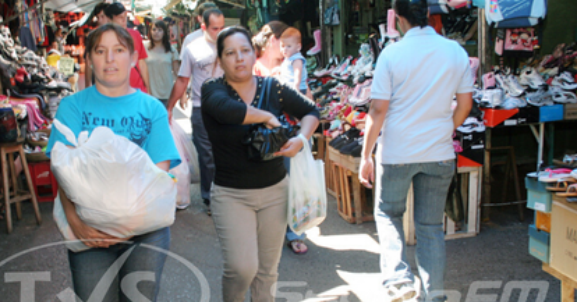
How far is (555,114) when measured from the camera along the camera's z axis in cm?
577

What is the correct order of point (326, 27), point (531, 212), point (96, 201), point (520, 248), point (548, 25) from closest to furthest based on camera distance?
point (96, 201) < point (520, 248) < point (531, 212) < point (548, 25) < point (326, 27)

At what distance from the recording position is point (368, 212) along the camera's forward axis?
634cm

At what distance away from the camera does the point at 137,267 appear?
2494 mm

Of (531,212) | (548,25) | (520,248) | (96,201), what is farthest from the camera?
(548,25)

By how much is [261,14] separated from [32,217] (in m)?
7.96

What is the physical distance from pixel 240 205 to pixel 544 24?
19.4 ft

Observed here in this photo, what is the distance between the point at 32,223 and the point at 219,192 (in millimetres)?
4005

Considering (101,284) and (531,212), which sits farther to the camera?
(531,212)

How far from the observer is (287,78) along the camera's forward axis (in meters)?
5.46

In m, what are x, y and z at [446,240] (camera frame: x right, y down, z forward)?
(1.45, 0.82, 5.36)

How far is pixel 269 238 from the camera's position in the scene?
3184 mm

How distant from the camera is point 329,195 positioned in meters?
7.20

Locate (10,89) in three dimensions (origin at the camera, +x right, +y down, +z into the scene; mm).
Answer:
(-3986, -879, 8184)

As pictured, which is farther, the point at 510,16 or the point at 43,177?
the point at 43,177

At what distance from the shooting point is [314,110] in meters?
3.27

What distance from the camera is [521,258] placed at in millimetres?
4825

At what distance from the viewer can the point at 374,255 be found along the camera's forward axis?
16.7 feet

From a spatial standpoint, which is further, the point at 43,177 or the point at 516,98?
the point at 43,177

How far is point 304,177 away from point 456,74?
4.16ft

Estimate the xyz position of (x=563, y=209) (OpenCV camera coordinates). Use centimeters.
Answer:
(142, 30, 302)

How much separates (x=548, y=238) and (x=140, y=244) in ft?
7.21

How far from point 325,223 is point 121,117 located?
12.5 feet
